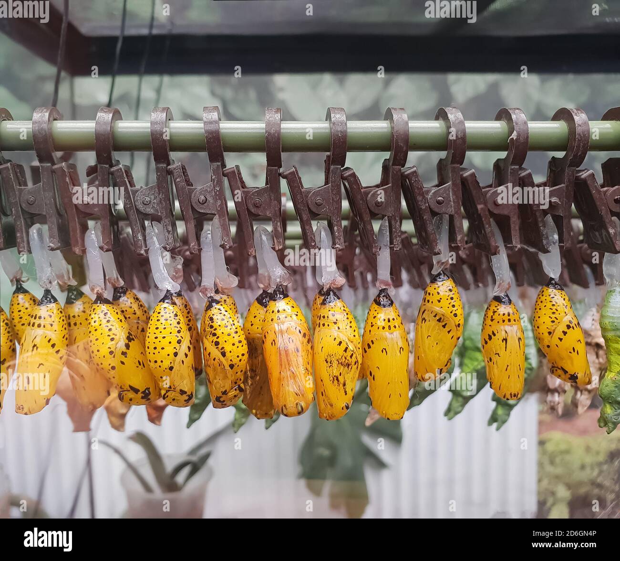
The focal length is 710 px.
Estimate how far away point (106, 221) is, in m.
0.17
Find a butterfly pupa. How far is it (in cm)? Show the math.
Pixel: (287, 354)
Opposite edges: (279, 285), (295, 416)
Size in the image = sqrt((295 - 279)^2 + (416 - 285)^2) = 132 px
Actual size ≈ 3.1 cm
Distance = focal length * actual size / size in the image = 710 * 3.1 / 132 = 16.7 cm
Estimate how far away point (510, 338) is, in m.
0.17
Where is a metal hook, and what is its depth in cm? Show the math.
Pixel: (264, 194)
Opposite edges: (252, 254), (273, 109)
Size in the image = sqrt((273 - 252)^2 + (254 - 109)^2) = 147 px
Actual size ≈ 3.5 cm
Distance = focal length * actual size / size in the image = 710 * 3.5 / 147 = 16.9 cm
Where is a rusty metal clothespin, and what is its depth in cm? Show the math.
Pixel: (384, 189)
Opposite edges: (367, 248), (400, 109)
Size in the image = sqrt((400 - 367)^2 + (248 - 109)^2) = 143 px
Actual size ≈ 3.4 cm
Distance = focal length * actual size / size in the image = 710 * 3.4 / 143 = 16.9 cm
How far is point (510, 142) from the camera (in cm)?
16.7
